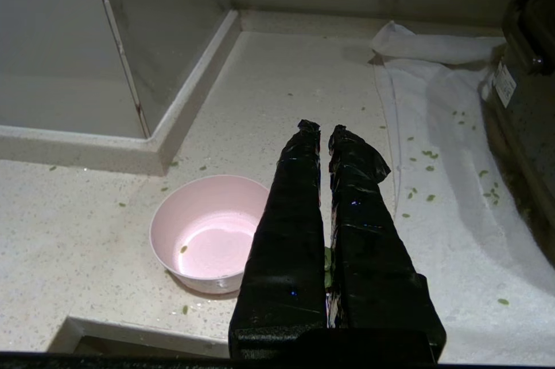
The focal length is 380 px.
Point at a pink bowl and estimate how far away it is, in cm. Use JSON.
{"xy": [208, 214], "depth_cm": 38.1}
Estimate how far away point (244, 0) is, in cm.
70.9
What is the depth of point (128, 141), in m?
0.416
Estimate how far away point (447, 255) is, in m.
0.360
